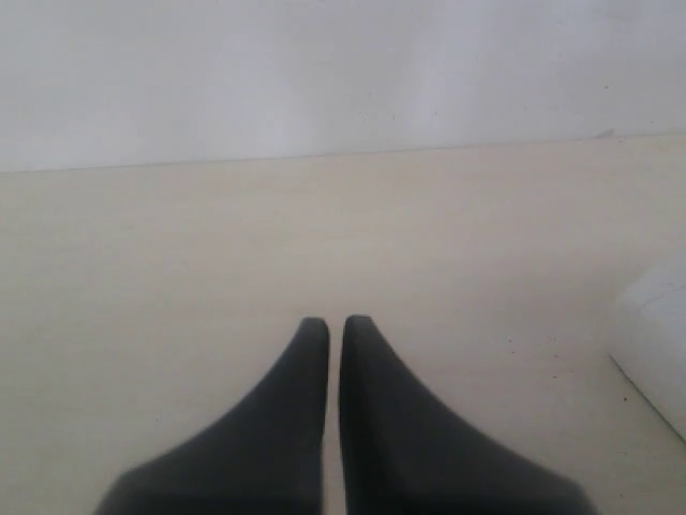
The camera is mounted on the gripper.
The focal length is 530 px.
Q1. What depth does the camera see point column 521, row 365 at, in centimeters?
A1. 36.8cm

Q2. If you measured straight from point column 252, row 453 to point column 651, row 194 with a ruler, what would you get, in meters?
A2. 0.604m

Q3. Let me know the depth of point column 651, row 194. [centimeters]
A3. 56.0cm

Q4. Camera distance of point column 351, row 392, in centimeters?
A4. 9.6cm

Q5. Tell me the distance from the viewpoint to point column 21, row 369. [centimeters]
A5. 39.0cm

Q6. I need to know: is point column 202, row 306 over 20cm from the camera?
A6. yes

